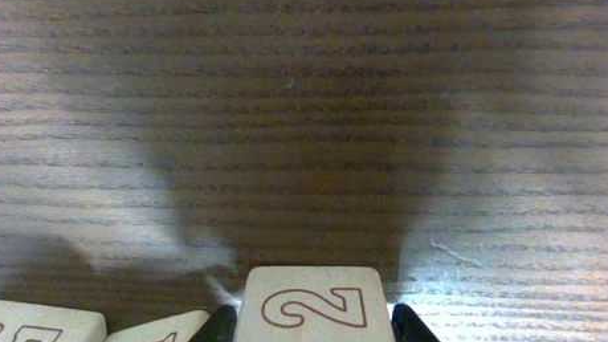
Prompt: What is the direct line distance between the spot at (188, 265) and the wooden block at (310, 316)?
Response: Roughly 0.034 m.

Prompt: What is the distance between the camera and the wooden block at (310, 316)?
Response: 0.084 m from the camera.

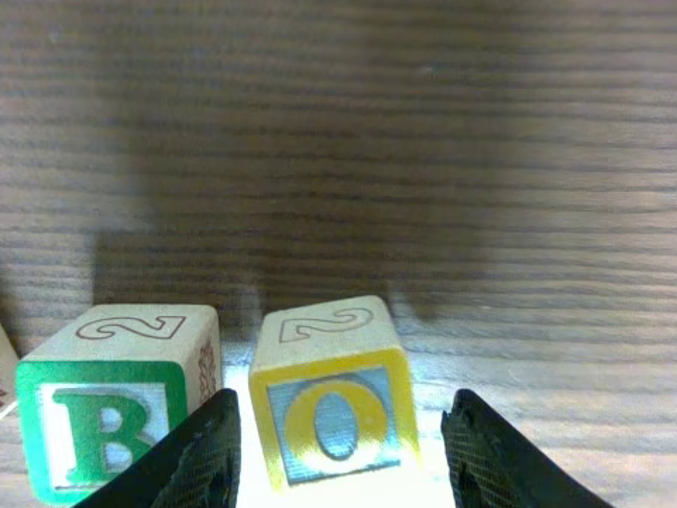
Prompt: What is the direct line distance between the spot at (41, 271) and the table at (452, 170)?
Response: Roughly 0.099 m.

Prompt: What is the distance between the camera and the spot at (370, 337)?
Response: 0.090 m from the camera.

